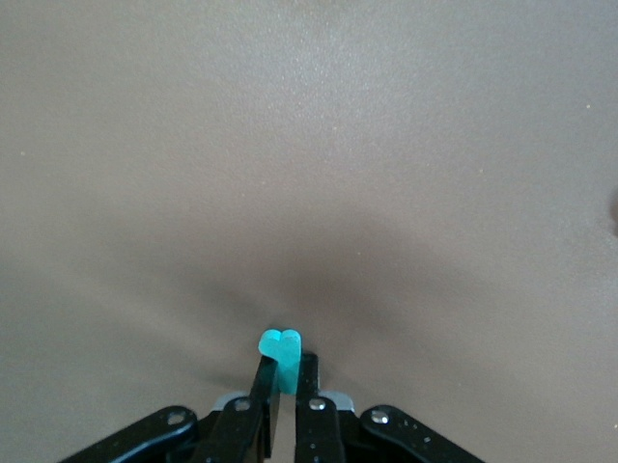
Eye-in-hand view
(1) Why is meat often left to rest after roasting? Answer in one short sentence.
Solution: Resting helps the meat keep more of its juices when it is cut.
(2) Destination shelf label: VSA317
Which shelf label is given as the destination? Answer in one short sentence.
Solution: The destination shelf label is VSA317.
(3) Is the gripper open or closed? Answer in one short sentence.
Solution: The gripper is closed on the teal piece.
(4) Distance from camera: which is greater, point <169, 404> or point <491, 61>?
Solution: point <169, 404>
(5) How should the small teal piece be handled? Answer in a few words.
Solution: Gently, without squeezing too hard.
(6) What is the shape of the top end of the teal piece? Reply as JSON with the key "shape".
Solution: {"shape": "two rounded lobes"}
